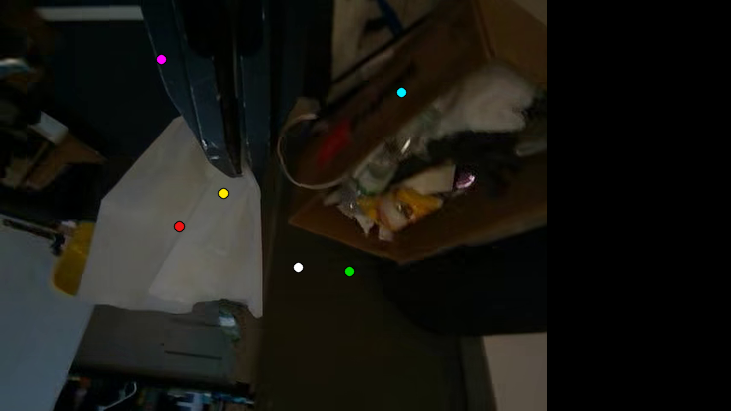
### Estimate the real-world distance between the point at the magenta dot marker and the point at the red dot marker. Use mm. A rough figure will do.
75

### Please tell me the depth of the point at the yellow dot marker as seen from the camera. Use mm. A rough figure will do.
123

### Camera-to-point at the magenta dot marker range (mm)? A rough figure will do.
68

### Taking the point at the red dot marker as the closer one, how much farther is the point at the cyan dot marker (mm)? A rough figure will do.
321

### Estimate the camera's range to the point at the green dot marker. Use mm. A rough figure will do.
858

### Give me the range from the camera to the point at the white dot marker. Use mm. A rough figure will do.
871

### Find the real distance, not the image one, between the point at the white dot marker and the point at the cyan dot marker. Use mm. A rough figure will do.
523

